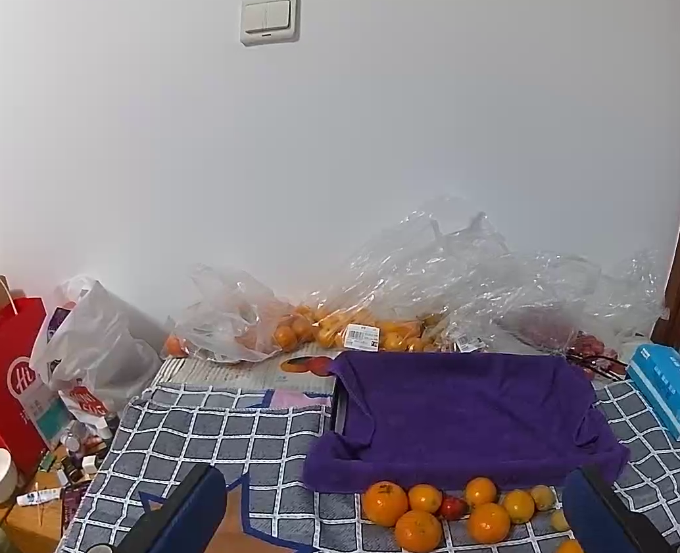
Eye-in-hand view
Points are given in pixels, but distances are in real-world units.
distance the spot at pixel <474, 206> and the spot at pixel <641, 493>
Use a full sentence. The straight-line distance between the spot at pixel <474, 206> and the spot at pixel <641, 493> is 484 millimetres.
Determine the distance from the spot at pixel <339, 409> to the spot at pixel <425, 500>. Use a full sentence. A straight line from the spot at pixel <339, 409> to the spot at pixel <425, 500> would be 170 millimetres long.
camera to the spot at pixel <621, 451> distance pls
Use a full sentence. The spot at pixel <621, 451> appears at a camera distance of 331 millimetres.
